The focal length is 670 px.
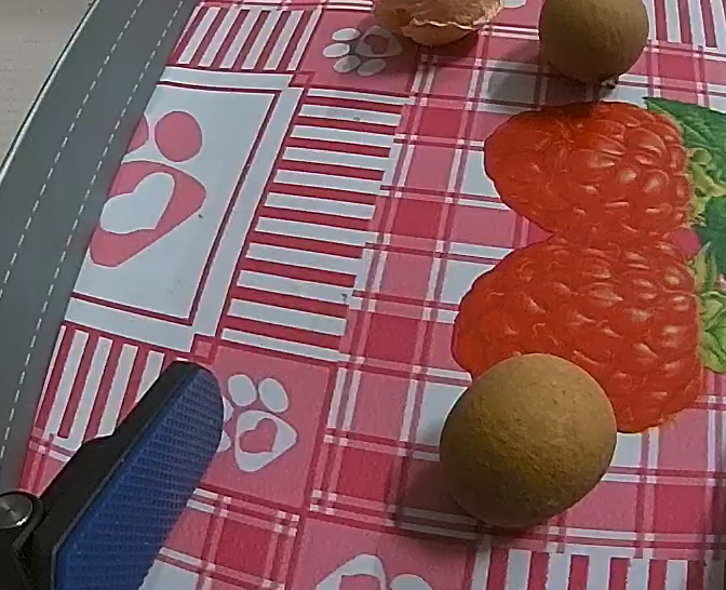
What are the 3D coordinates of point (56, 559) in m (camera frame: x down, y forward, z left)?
(0.033, 0.071, 0.038)

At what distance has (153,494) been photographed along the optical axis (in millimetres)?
96

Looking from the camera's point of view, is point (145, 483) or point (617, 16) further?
point (617, 16)

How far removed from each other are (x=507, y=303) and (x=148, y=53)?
0.108 m

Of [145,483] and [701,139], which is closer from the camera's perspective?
[145,483]

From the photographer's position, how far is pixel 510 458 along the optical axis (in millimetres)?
91

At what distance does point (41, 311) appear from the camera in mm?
129

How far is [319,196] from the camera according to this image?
0.461ft

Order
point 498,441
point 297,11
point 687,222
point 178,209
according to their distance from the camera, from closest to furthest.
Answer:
point 498,441
point 687,222
point 178,209
point 297,11

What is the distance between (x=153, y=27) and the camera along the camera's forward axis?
0.155 metres

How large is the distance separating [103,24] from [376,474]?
110mm

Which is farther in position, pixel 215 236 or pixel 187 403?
pixel 215 236

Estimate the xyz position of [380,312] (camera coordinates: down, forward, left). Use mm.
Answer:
(3, 127, -3)

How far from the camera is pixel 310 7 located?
0.170 metres

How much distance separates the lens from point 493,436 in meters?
0.092

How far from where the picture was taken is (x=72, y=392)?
130 millimetres

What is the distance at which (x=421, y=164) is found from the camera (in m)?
0.141

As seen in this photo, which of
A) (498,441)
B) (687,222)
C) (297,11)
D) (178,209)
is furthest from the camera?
(297,11)

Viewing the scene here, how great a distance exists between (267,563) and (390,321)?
0.051 metres

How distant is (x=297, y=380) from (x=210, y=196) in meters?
0.048

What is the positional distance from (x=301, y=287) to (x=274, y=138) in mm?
39

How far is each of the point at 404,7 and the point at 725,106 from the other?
3.13 inches

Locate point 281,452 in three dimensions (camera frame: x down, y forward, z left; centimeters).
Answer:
(2.8, 11.8, 1.5)
